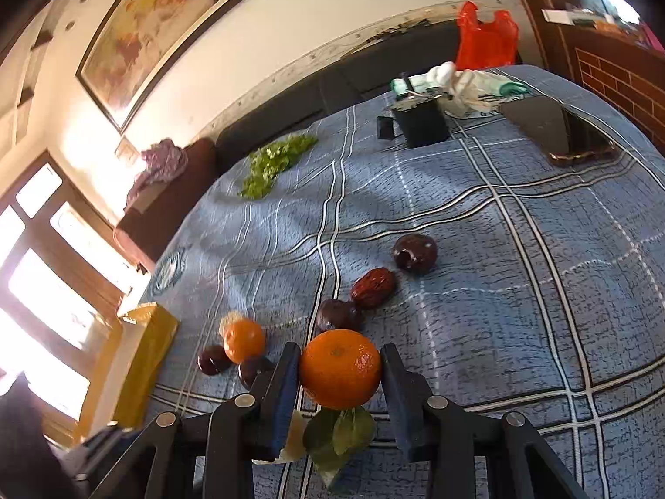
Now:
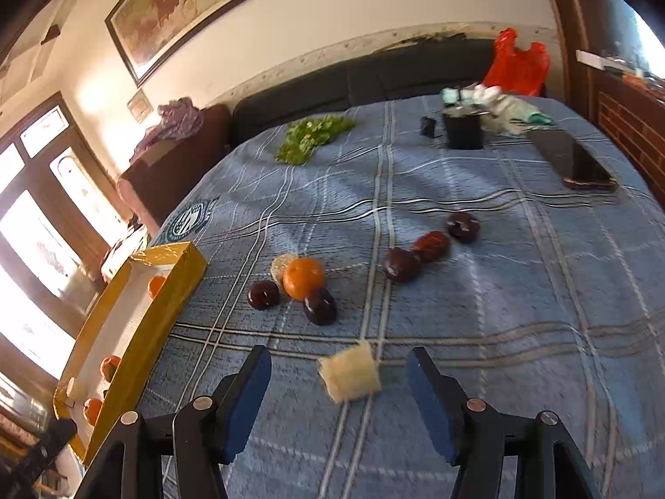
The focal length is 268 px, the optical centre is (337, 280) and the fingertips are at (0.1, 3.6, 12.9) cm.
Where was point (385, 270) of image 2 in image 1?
[319, 328]
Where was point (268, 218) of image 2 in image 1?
[224, 269]
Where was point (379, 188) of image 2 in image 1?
[327, 216]
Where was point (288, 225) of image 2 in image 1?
[239, 276]
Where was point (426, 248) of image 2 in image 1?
[365, 294]
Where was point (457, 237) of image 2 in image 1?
[409, 269]
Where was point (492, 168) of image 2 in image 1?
[457, 162]
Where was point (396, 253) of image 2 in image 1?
[329, 307]
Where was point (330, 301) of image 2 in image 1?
[266, 368]
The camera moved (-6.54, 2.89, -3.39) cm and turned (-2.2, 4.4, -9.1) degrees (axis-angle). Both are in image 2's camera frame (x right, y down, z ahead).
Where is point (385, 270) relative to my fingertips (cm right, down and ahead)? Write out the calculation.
Same point in image 1: (319, 328)
Lens distortion: small
Without the rotation = (319, 328) rotated by (2.2, -4.4, 9.1) degrees = (292, 313)
Parallax in x = 292 - 385 = -93 px
Pixels from centre = 292 - 337 = -45 px
Depth = (focal length * move right - pixels from centre * move ahead) / parallax = (268 * (-6.54) - (-45) * (-3.39)) / (-93) = (-1752.72 - 152.55) / (-93) = -1905.27 / (-93) = 20.5 cm
Right of the camera = (x - centre x) * depth / focal length = (385 - 337) * 20.5 / 268 = 3.7 cm
Down from the camera = (y - centre y) * depth / focal length = (270 - 280) * 20.5 / 268 = -0.8 cm
Offset = (right, down, depth) - fingertips = (3.7, -0.8, 20.5) - (0.1, 3.6, 12.9) = (3.6, -4.4, 7.6) cm
Between the fingers? no
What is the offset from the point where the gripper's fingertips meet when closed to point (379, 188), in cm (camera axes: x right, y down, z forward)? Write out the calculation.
Same point in image 1: (327, 216)
Lens distortion: small
Without the rotation = (327, 216) rotated by (2.2, -4.4, 9.1) degrees = (317, 202)
Parallax in x = 317 - 379 = -62 px
Pixels from centre = 317 - 337 = -20 px
Depth = (focal length * move right - pixels from centre * move ahead) / parallax = (268 * (-6.54) - (-20) * (-3.39)) / (-62) = (-1752.72 - 67.8) / (-62) = -1820.52 / (-62) = 29.4 cm
Right of the camera: about 4.8 cm
Down from the camera: about -10.6 cm
Offset = (right, down, depth) - fingertips = (4.8, -10.6, 29.4) - (0.1, 3.6, 12.9) = (4.7, -14.2, 16.5) cm
Between the fingers? no
